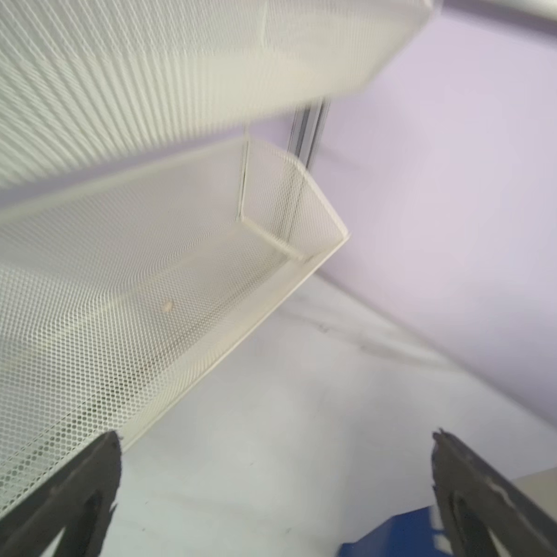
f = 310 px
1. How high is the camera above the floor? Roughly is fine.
35 centimetres
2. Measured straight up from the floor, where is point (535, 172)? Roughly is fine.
23 centimetres
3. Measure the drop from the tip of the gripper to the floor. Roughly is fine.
25 centimetres
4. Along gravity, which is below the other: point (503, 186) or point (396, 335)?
point (396, 335)
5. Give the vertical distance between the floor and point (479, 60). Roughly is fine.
31 centimetres
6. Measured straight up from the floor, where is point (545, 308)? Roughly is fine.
11 centimetres
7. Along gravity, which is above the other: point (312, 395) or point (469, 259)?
point (469, 259)
